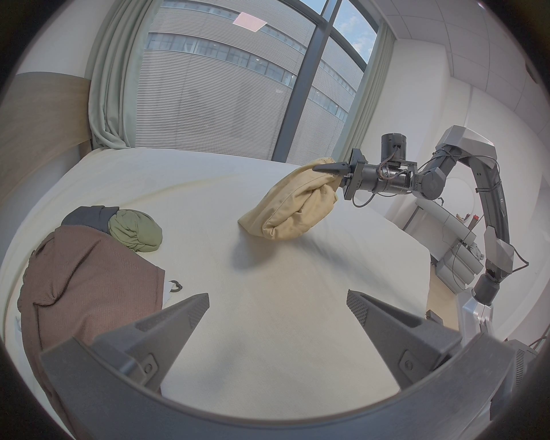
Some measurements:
At what distance from the camera does the spot at pixel (386, 119) appear in centimetres? Answer: 138.0
Compute the depth of the spot at pixel (373, 291) in camera coordinates. Measure in centimetres. Answer: 33.1
In this photo, does the spot at pixel (337, 308) lie less than 46 centimetres from the point the shot was taken from? (Y/N) Answer: Y
